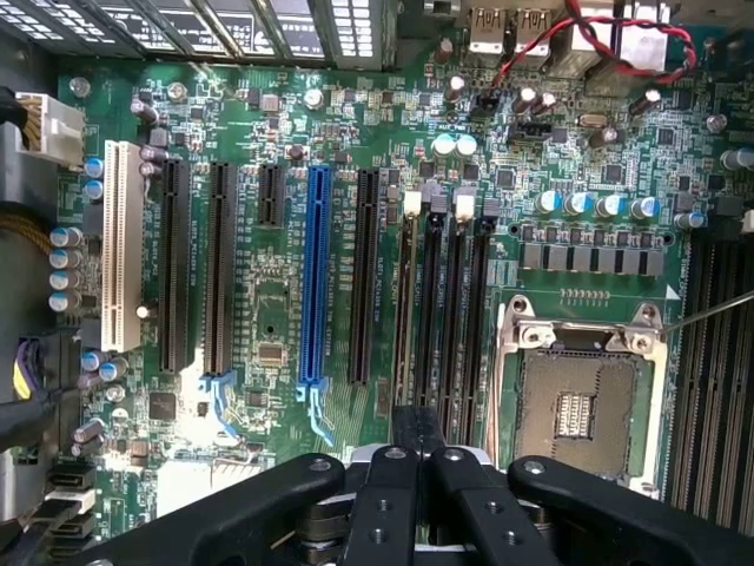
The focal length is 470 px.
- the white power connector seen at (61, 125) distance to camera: 7.0 inches.
